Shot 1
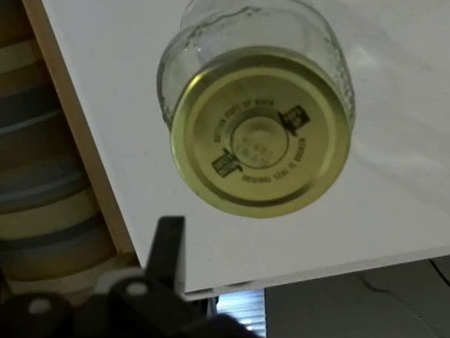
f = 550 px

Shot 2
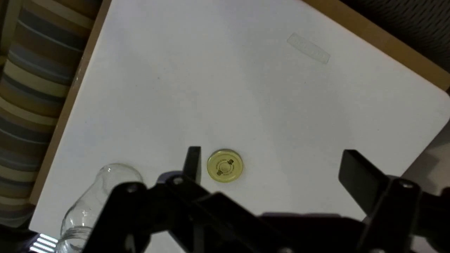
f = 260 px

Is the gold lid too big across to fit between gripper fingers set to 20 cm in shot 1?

No.

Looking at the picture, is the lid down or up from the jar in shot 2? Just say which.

Up.

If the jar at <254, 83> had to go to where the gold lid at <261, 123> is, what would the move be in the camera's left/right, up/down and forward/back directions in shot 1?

0.3 cm to the right / 1.3 cm down / 0.5 cm forward.

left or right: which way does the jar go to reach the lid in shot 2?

Right.

